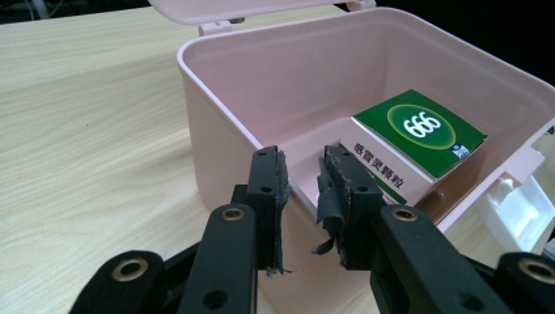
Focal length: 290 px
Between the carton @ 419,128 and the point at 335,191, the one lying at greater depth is the carton @ 419,128.
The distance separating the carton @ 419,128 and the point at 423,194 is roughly 54 mm.
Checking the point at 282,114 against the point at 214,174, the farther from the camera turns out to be the point at 282,114.
